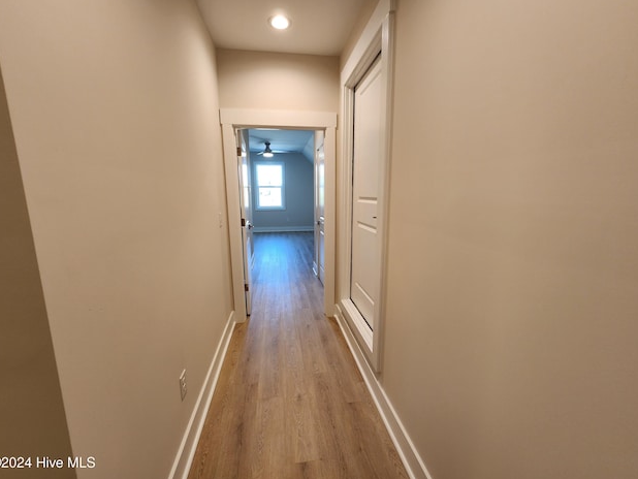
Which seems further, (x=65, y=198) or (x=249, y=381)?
(x=249, y=381)

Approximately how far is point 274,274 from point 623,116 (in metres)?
3.99

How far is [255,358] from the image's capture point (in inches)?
83.3

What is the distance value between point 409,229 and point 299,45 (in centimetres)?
196

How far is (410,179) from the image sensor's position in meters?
1.22

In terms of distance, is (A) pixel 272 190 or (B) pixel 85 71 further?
(A) pixel 272 190

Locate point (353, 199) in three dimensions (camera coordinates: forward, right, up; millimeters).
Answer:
(2330, 303, 347)

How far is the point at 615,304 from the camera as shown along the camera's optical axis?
0.50 m

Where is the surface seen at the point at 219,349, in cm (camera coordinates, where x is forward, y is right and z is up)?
(202, -75, -83)

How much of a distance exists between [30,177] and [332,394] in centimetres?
179

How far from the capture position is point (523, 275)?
680 millimetres

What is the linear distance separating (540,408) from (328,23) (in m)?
2.42

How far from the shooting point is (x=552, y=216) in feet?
1.98

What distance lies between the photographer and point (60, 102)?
1.98 feet

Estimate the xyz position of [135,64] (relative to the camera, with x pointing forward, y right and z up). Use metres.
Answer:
(0.94, -0.64, 0.61)

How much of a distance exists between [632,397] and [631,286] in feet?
0.66

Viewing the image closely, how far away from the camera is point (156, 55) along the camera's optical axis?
1.10 meters

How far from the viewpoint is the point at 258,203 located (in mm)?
8359

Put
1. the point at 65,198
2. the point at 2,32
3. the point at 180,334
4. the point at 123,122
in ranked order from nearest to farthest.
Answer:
the point at 2,32
the point at 65,198
the point at 123,122
the point at 180,334

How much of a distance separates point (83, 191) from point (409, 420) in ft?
5.11

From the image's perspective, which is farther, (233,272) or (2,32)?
(233,272)

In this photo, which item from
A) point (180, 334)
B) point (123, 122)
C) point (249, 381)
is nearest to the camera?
point (123, 122)

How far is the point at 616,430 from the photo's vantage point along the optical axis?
505mm
